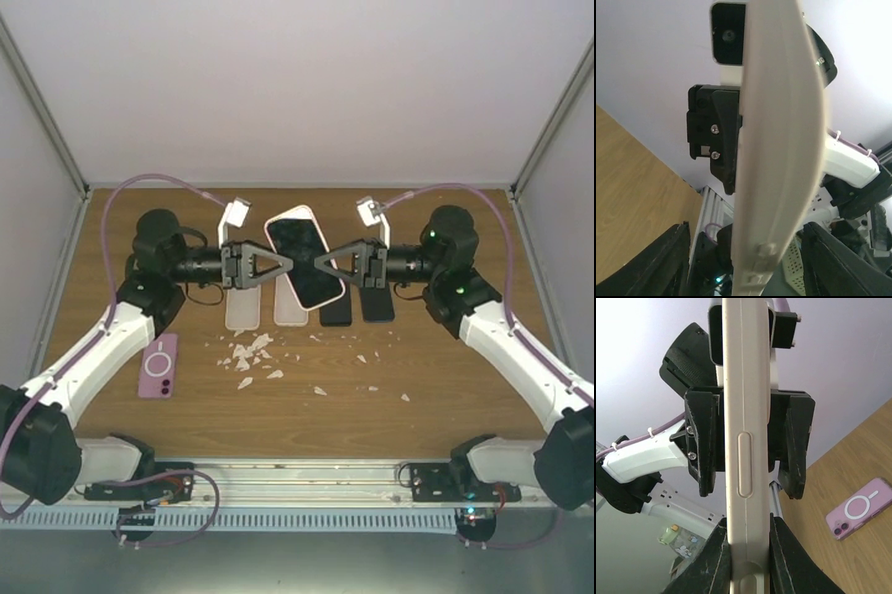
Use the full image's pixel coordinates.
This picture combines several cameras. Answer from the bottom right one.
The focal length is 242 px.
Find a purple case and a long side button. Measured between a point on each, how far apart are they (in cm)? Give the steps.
Purple case: at (860, 507), depth: about 48.7 cm
Long side button: at (745, 465), depth: about 6.5 cm
Offset in the image plane: about 25.5 cm
Depth offset = 48.7 - 6.5 = 42.2 cm
Total distance = sqrt(offset in the image plane^2 + depth offset^2) = sqrt(25.5^2 + 42.2^2) = 49.3 cm
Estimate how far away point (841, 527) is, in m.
0.491
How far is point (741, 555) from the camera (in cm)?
6.8
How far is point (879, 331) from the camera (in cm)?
63.6
